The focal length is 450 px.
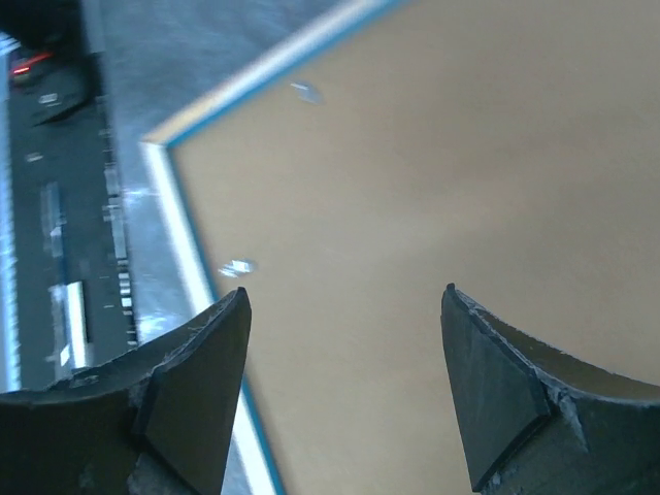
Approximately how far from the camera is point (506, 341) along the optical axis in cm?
9.6

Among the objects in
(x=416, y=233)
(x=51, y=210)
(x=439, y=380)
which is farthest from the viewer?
(x=51, y=210)

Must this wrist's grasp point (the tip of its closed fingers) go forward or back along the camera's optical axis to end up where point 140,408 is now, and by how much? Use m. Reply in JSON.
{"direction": "back", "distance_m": 0.078}

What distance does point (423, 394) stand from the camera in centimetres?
25.0

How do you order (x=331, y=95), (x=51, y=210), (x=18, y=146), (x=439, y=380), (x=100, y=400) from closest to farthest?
(x=100, y=400) → (x=439, y=380) → (x=331, y=95) → (x=51, y=210) → (x=18, y=146)

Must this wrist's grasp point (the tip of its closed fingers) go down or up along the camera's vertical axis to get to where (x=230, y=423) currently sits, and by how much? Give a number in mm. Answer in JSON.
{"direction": "down", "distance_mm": 31}

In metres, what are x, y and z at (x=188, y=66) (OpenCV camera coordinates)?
(-0.118, -0.152, 0.378)

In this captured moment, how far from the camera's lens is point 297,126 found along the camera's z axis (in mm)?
317

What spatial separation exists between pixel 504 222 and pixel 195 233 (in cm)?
21.2

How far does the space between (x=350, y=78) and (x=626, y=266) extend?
0.208 m

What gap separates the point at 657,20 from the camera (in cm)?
24.4

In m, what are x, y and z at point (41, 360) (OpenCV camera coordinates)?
(-0.231, 0.091, 0.365)

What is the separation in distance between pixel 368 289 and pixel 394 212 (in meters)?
0.050

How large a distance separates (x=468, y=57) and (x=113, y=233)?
0.300 meters

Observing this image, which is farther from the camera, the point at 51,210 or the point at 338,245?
the point at 51,210

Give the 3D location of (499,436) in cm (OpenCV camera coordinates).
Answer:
(3.5, 3.9, 9.0)

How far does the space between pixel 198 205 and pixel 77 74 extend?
7.80 inches

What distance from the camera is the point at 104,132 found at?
1.297ft

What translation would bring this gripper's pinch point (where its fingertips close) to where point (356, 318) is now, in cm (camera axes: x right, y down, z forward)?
(1.1, 2.6, 12.3)

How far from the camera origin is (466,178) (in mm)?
265

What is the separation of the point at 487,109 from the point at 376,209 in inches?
3.59

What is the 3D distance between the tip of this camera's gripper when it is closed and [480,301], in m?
0.128

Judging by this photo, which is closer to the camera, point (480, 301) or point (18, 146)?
point (480, 301)

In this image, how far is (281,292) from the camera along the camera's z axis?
0.294 m

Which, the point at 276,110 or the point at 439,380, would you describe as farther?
the point at 276,110

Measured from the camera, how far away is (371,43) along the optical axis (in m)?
0.309

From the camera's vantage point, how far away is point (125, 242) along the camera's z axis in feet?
1.194
